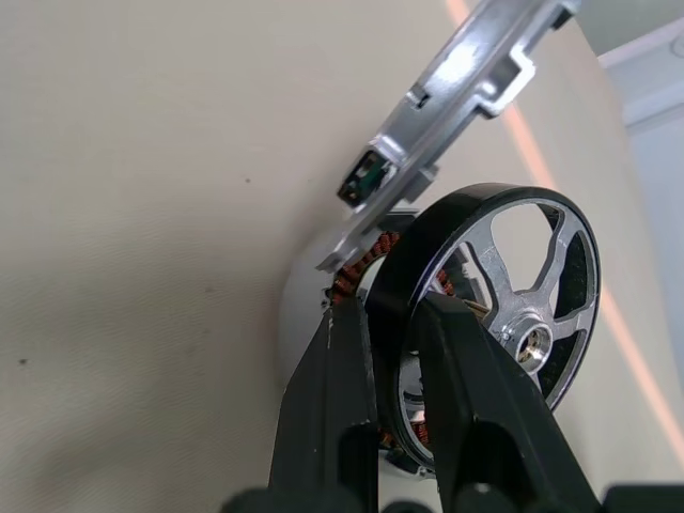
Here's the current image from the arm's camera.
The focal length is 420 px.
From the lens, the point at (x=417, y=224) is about 9.5 cm away.
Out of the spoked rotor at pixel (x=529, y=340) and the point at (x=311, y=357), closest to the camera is the point at (x=311, y=357).
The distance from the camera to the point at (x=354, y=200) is 9.2 cm.
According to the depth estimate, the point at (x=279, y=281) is 14.3 cm from the camera.
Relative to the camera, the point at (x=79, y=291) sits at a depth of 10.2 cm.
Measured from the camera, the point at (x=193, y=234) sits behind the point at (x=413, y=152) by 3.8 cm.
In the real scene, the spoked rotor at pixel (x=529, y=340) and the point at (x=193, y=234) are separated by 9.9 cm, point to point.
